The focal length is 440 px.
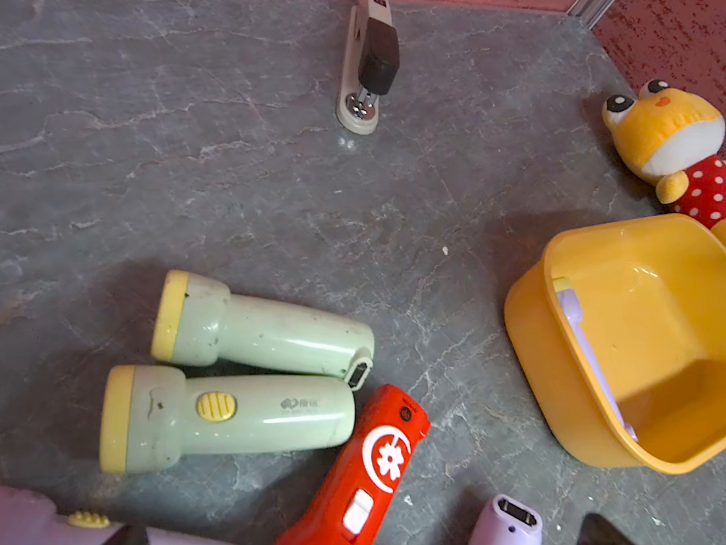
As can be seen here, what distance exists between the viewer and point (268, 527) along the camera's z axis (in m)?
0.229

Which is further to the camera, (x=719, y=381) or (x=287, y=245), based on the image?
(x=719, y=381)

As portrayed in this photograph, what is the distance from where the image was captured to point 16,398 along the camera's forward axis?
0.701ft

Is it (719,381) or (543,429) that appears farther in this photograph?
(719,381)

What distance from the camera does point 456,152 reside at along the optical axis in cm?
42.6

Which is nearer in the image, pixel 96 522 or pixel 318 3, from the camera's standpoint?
pixel 96 522

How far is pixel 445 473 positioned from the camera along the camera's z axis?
0.280m

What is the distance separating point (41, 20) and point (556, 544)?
19.09 inches

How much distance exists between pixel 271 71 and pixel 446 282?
8.65 inches

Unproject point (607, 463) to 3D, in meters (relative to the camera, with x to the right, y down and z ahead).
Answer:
(0.164, 0.120, 0.294)

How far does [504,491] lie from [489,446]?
2.7 centimetres

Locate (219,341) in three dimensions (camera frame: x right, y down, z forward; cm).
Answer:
(-7.4, 3.4, 22.9)

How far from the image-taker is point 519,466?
302mm

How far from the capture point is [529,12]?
2.175ft

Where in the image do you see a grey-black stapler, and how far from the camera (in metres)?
[369, 61], 0.345 metres

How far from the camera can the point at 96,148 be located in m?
0.288

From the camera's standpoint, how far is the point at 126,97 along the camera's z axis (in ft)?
1.030

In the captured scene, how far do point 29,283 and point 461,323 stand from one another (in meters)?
0.275
